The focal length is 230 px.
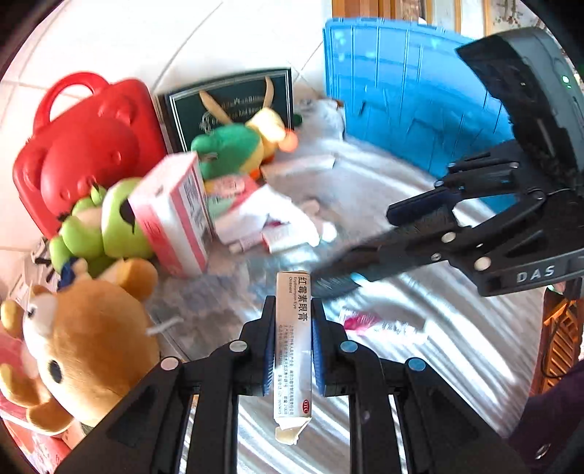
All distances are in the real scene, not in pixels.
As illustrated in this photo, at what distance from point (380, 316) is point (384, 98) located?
0.37 meters

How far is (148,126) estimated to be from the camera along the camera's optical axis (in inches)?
10.87

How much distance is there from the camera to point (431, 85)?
23.6 centimetres

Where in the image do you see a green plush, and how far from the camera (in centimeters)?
(105, 225), 19.5 centimeters

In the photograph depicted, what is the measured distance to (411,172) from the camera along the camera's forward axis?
374 mm

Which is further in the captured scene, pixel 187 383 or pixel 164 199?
pixel 164 199

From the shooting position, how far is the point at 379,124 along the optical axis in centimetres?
38.7

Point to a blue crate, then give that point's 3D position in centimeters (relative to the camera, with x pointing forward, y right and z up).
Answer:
(412, 102), at (28.5, 21.1, 25.0)

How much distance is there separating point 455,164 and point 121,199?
33.6 centimetres

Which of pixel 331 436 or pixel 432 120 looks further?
pixel 432 120

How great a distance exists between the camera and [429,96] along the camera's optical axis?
25.4cm

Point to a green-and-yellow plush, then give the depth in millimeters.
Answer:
[241,145], 282 millimeters

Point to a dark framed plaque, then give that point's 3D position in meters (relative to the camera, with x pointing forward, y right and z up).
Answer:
[234, 105], at (0.374, -0.113, 0.281)

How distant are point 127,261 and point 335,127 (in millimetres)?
574

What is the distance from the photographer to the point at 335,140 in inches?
18.49

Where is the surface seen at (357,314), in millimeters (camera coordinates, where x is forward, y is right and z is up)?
(207, 66, -67)

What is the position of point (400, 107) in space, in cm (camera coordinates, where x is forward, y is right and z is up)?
(31.2, 19.9, 25.2)

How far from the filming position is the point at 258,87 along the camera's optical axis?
0.37 meters

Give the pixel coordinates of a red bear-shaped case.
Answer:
[88, 138]

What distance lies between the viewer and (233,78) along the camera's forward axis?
33.3cm

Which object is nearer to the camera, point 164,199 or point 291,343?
point 291,343

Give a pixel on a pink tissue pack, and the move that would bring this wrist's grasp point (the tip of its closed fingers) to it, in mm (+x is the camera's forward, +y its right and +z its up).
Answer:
(172, 215), offset (46, -104, 62)

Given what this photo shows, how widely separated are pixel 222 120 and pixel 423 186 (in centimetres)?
39.4
